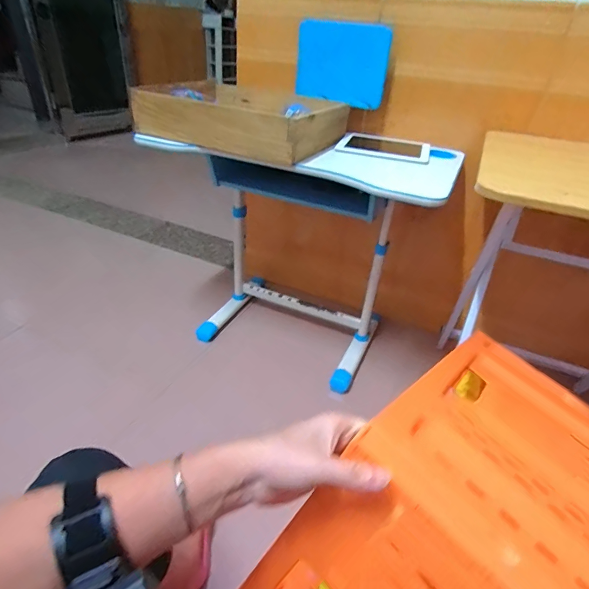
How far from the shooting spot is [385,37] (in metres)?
1.02

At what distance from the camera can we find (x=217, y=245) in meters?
2.02

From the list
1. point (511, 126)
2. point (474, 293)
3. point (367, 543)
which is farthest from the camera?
point (511, 126)

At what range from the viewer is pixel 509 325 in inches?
56.57

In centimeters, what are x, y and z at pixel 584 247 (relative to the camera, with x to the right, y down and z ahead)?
(80.9, -13.2, 110.5)

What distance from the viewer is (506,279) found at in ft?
4.56

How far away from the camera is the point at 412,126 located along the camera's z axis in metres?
1.18

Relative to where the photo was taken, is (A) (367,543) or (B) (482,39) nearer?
(A) (367,543)

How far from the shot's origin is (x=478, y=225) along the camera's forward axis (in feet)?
3.91

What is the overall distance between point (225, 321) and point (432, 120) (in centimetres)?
94.1

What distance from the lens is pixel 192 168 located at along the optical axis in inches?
74.65

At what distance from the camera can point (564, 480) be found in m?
0.43

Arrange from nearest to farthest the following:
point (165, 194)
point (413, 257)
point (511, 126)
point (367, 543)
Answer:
point (367, 543) < point (511, 126) < point (413, 257) < point (165, 194)

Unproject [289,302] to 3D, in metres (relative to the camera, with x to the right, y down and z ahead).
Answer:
(-0.019, 0.028, 1.438)

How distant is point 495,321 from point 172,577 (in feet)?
4.23

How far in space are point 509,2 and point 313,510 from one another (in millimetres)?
1147

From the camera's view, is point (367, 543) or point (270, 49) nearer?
point (367, 543)

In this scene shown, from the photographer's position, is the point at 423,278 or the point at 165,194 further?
the point at 165,194

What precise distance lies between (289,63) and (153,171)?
111.9 cm

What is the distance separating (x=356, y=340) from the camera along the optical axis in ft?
4.52

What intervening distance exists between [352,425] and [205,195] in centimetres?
182.7

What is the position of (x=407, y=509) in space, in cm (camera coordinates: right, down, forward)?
(8.4, 16.1, 29.7)

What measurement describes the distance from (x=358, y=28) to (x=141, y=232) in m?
1.64
